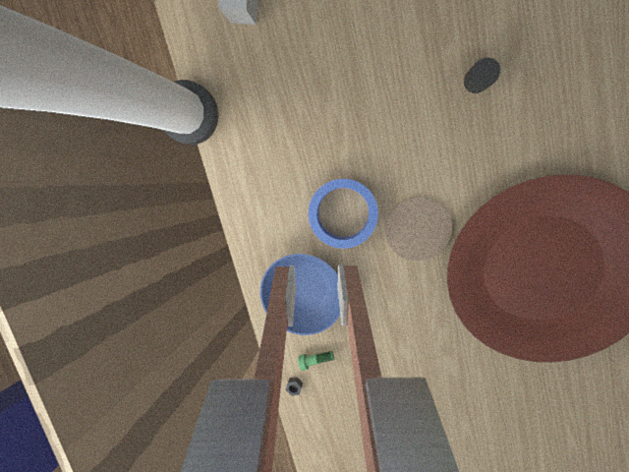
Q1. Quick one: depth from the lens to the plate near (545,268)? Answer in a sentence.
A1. The depth of the plate near (545,268) is 0.415 m.

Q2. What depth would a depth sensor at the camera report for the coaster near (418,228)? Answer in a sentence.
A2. Measured from the camera, the coaster near (418,228) is 0.432 m away.

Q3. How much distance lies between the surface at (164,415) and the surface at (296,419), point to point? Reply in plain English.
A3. Straight-line distance, the surface at (164,415) to the surface at (296,419): 0.348 m.

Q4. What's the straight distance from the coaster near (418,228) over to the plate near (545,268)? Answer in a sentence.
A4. A string stretched from the coaster near (418,228) to the plate near (545,268) would measure 0.185 m.

